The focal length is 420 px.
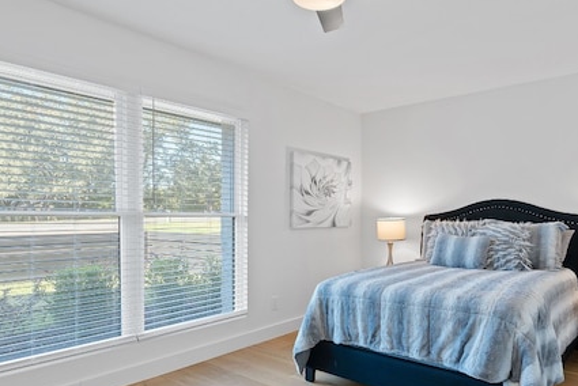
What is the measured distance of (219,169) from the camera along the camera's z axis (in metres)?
3.77

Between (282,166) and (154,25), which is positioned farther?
(282,166)

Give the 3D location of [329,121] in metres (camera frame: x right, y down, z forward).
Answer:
(0.49, -0.82, 4.90)

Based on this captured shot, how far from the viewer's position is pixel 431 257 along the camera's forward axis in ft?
12.4

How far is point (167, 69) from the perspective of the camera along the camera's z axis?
11.2 feet

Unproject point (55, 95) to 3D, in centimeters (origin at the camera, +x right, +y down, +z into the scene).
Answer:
(-146, -61, 289)

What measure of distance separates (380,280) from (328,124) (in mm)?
2486

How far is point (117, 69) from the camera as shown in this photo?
3.15m

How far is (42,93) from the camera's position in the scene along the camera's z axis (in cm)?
284

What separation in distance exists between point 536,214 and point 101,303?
12.4 ft

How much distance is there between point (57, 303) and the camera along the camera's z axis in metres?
2.83

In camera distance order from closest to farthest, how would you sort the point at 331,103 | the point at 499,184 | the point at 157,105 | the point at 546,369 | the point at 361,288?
the point at 546,369
the point at 361,288
the point at 157,105
the point at 499,184
the point at 331,103

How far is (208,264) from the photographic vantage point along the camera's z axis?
367cm

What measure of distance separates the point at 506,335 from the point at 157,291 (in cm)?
248

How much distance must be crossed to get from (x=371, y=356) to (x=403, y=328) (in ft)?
1.08

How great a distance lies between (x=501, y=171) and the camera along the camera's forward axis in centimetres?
411

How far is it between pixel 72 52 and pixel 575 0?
3193 millimetres

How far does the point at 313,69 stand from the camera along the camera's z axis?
152 inches

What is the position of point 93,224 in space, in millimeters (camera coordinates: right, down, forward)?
(-1311, 225, 3017)

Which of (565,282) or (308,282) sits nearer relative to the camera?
(565,282)

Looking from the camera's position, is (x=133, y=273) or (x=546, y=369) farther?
(x=133, y=273)

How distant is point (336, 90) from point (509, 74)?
5.54 feet

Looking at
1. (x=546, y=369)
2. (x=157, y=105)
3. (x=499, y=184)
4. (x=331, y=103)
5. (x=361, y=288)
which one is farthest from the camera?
(x=331, y=103)
